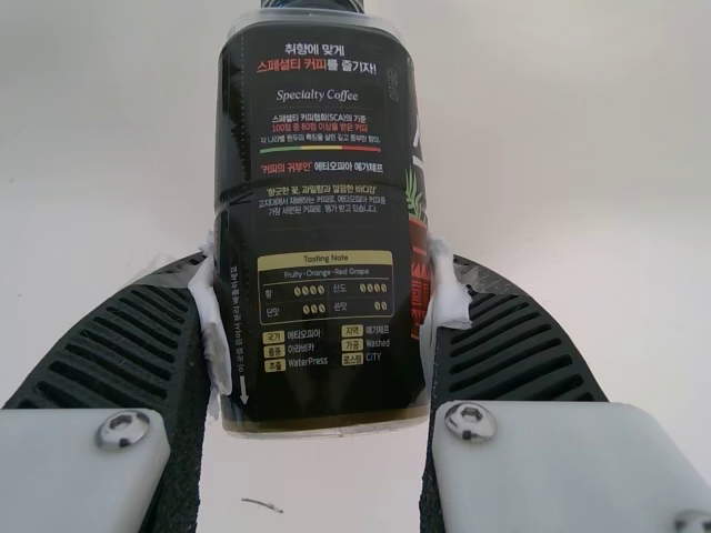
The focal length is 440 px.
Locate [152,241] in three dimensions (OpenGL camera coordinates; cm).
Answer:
(-11.9, 1.4, -25.4)

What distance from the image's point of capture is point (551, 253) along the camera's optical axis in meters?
0.23

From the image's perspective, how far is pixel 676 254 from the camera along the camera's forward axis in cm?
21.9

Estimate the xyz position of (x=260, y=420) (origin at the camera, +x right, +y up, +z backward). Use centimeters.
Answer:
(-2.1, -3.4, -9.6)

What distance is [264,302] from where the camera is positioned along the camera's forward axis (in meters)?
0.10

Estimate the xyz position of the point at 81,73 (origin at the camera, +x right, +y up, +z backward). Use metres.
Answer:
(-0.173, 0.121, -0.272)

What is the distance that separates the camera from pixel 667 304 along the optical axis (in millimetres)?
217

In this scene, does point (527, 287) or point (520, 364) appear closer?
point (520, 364)

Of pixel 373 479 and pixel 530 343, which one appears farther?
pixel 373 479

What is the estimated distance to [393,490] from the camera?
22.3 centimetres

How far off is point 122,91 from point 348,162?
0.23 metres

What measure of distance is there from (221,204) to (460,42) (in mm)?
201

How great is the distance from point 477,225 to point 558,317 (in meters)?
0.06

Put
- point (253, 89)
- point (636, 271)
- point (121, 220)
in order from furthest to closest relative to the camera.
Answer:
1. point (121, 220)
2. point (636, 271)
3. point (253, 89)

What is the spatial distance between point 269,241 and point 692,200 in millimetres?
229

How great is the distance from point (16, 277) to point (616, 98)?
1.183ft

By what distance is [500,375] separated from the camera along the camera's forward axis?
0.256 feet

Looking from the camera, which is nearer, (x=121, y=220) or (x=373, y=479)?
(x=373, y=479)

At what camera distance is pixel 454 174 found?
237 millimetres

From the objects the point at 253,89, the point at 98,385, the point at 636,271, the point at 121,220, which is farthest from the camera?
the point at 121,220

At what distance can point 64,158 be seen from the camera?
267mm

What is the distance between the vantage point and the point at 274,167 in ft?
0.33

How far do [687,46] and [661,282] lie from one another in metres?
0.13
